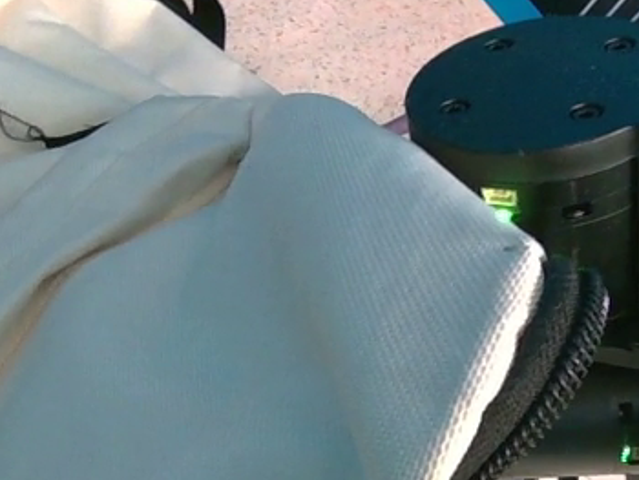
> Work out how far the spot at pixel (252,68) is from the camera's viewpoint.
approx. 475 millimetres
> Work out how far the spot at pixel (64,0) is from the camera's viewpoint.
approx. 408 millimetres
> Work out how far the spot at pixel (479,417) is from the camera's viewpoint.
approx. 92 millimetres
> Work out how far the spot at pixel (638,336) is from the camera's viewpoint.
approx. 150 millimetres
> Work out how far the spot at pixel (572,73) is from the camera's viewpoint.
approx. 142 millimetres
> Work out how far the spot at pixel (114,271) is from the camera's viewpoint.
approx. 218 millimetres
